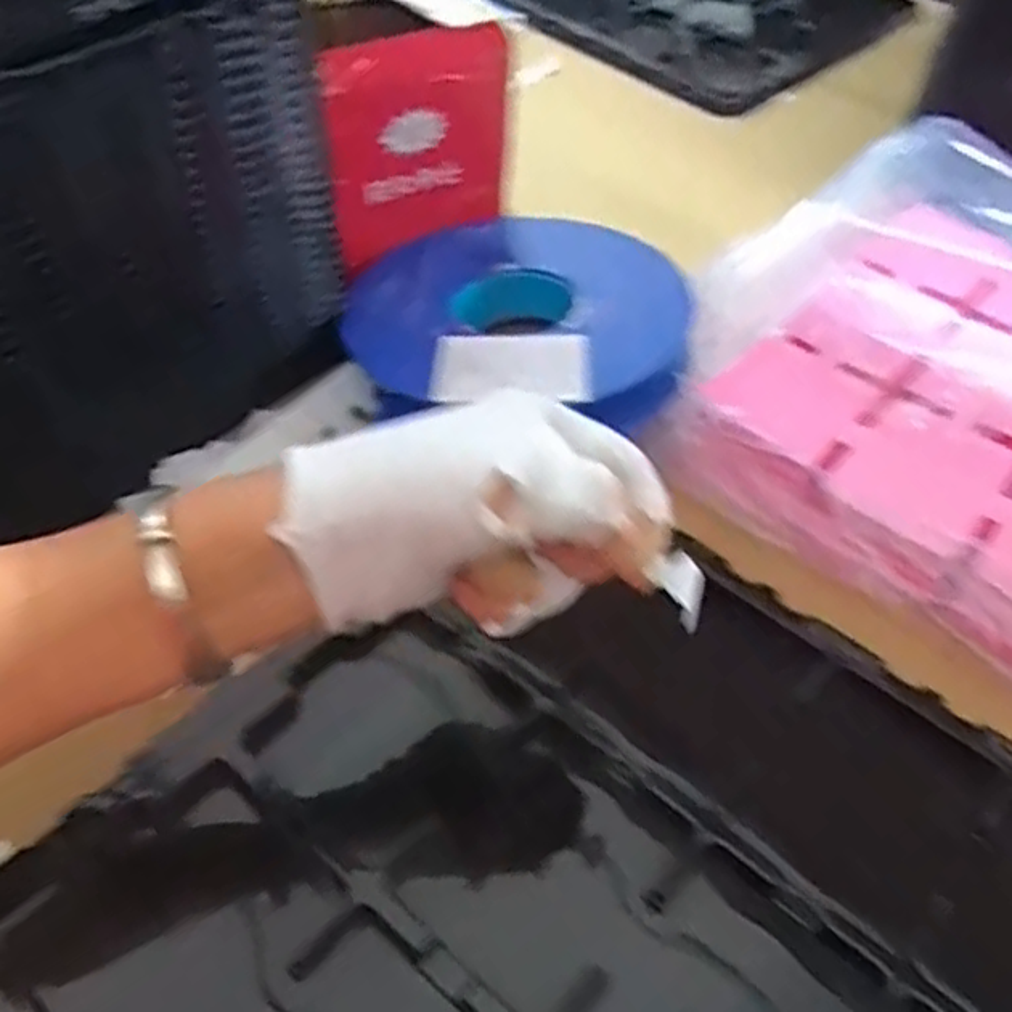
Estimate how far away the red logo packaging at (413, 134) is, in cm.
58.0
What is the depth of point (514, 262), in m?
0.555
